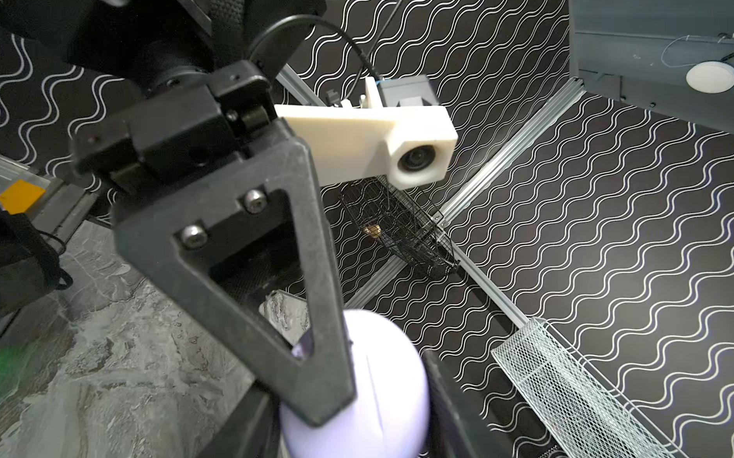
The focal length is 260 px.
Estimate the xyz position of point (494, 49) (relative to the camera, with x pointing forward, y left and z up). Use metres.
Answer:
(0.604, -0.289, 0.387)

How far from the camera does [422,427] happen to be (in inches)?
3.08

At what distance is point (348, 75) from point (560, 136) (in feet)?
2.113

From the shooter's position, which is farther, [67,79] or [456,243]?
[456,243]

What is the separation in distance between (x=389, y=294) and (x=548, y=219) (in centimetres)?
49.5

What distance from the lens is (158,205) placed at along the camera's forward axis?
7.8 centimetres

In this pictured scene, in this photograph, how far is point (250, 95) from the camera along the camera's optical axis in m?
0.087

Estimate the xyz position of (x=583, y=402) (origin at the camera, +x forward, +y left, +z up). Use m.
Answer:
(0.438, -0.337, -0.254)

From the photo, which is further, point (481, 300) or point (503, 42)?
point (481, 300)

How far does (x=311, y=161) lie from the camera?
3.43 inches

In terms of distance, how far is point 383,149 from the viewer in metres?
0.131

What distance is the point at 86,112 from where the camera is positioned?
0.376 meters

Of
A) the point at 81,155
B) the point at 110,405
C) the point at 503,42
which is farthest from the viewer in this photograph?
the point at 503,42

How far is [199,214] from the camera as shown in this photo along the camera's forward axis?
7.8 cm

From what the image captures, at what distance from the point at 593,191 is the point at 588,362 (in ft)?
1.225

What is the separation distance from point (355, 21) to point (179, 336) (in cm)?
58.0

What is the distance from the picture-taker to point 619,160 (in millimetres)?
666

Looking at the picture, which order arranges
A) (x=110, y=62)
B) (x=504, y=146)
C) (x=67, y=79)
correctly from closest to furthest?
(x=110, y=62) < (x=67, y=79) < (x=504, y=146)

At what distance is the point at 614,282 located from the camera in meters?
0.586

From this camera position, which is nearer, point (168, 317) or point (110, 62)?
point (110, 62)

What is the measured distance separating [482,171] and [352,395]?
86.2 centimetres

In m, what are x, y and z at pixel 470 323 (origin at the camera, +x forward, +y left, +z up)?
(0.714, -0.271, -0.234)

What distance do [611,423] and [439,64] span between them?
2.151ft
